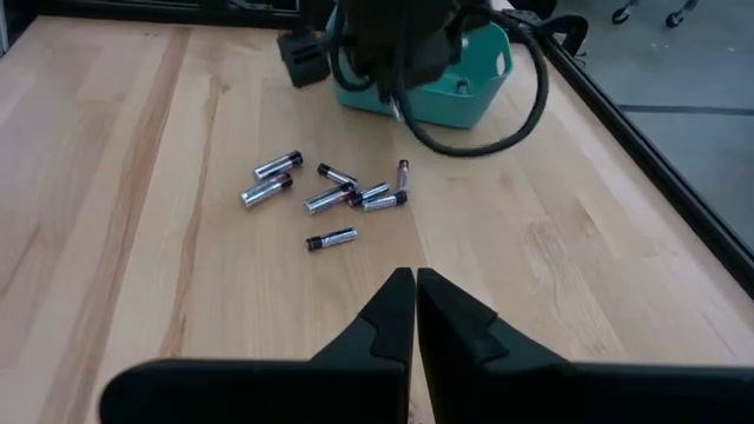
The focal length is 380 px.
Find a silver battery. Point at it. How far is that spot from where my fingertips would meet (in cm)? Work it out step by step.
Where the fingertips would meet: at (417, 280), depth: about 10.9 cm
Silver battery: at (278, 183), depth: about 35.0 cm
Ahead = object depth - fingertip depth = 35.0 - 10.9 = 24.1 cm
Right of the fingertips: about -10.3 cm
Down from the fingertips: about -4.8 cm
Straight-line distance = sqrt(ahead^2 + right^2 + down^2) = sqrt(24.1^2 + (-10.3)^2 + (-4.8)^2) = 26.6 cm
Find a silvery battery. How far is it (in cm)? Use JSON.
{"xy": [391, 200], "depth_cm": 35.8}
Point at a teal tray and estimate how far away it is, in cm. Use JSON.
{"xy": [449, 106], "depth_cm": 42.8}
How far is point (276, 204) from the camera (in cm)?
34.4
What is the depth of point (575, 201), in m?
0.402
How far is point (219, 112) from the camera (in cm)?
41.5
